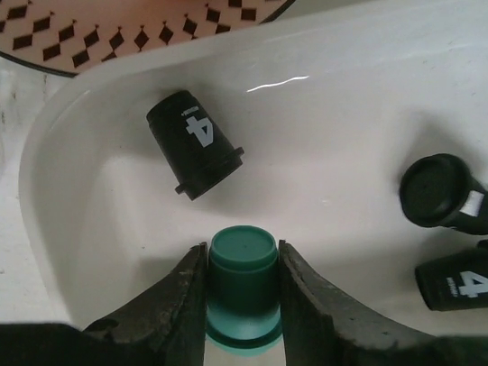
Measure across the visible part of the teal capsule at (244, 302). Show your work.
Physical size ≈ 4.7 cm
Opposite edges: (244, 225), (244, 353)
Size in the image = 353 - 225 = 128 px
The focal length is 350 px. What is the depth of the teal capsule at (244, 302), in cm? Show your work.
Distance = focal length × physical size / size in the image = 350 × 4.7 / 128 = 12.9 cm
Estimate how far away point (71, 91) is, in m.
0.111
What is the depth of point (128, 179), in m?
0.181
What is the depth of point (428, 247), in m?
0.193
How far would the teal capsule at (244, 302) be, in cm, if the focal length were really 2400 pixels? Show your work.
Distance = focal length × physical size / size in the image = 2400 × 4.7 / 128 = 88.1 cm
